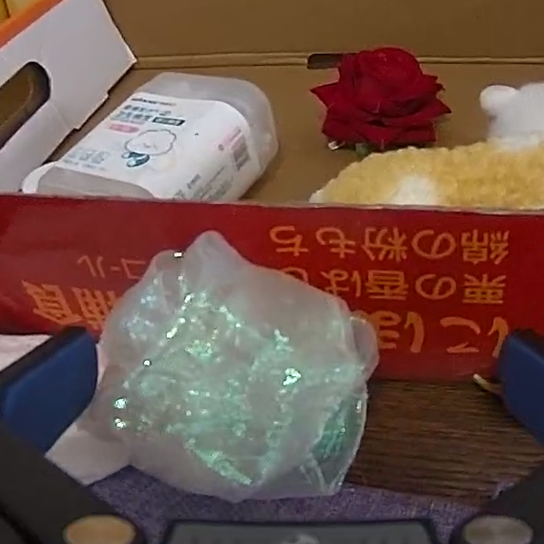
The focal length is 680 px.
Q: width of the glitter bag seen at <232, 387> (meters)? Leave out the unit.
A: 0.063
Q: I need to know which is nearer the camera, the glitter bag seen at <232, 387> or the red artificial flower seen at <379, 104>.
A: glitter bag
